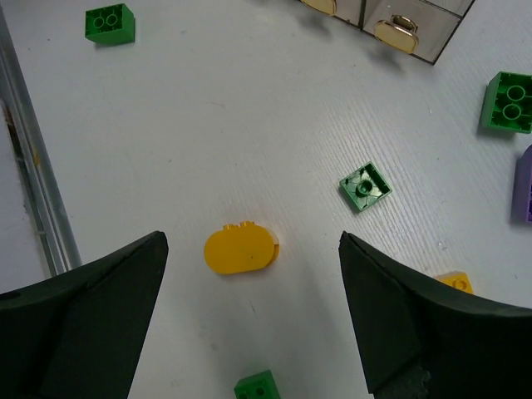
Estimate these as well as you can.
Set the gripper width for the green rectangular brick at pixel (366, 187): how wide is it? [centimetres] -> Roughly 3 cm
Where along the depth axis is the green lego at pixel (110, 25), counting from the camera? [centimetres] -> Roughly 35 cm
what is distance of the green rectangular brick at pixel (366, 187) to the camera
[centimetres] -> Roughly 28 cm
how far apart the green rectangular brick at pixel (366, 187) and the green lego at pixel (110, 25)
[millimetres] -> Roughly 323 mm
